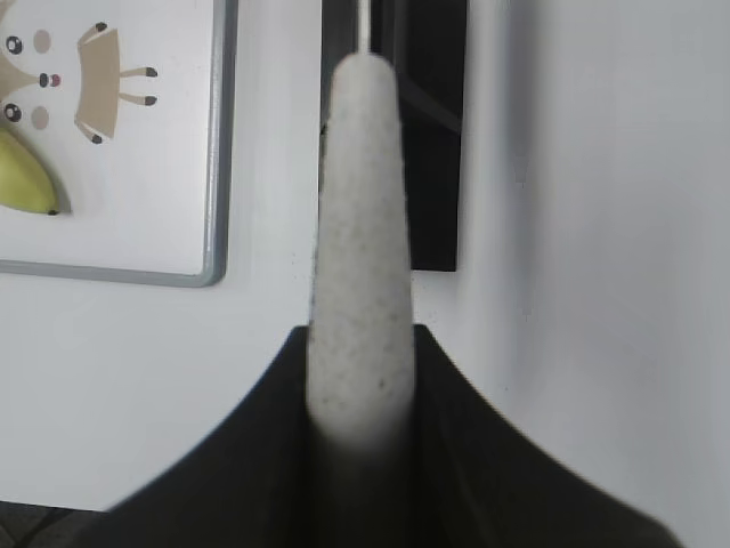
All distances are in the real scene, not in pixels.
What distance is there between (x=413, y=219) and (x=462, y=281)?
4.6cm

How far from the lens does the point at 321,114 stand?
313 mm

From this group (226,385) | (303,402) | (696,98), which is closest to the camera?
(303,402)

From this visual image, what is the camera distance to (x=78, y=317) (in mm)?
343

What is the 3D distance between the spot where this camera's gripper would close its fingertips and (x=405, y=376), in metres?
0.031

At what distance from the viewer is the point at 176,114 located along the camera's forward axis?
0.321m

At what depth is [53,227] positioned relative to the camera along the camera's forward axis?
335mm

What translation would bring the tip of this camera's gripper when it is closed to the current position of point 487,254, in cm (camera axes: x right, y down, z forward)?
(6.9, -2.5, 19.6)

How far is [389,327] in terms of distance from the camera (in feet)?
0.304

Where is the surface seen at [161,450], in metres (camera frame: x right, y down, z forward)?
(-0.127, 0.121, 0.347)

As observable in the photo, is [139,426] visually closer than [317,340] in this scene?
No

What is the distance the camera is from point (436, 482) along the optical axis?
0.075 metres

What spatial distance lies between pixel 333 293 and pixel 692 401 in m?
0.299

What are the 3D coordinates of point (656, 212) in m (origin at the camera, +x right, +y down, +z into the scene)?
(0.157, -0.022, 0.307)

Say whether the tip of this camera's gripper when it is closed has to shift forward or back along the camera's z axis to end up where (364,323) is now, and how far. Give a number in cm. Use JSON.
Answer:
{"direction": "back", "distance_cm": 3.0}

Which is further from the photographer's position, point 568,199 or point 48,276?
point 48,276

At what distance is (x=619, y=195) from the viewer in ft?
1.011

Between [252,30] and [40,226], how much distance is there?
171 mm

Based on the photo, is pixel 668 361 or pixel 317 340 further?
pixel 668 361

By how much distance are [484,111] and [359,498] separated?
26.1 cm

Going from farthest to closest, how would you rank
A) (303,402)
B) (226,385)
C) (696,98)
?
1. (226,385)
2. (696,98)
3. (303,402)

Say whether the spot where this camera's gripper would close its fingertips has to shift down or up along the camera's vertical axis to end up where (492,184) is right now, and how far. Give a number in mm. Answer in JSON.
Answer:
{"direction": "up", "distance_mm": 64}

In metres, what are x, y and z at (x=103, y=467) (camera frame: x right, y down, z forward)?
(-0.164, 0.133, 0.352)

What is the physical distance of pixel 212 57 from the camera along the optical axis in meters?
0.316

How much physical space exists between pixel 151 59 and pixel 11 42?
8.4cm

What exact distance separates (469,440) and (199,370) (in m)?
0.291

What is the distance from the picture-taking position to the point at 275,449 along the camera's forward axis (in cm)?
7.5
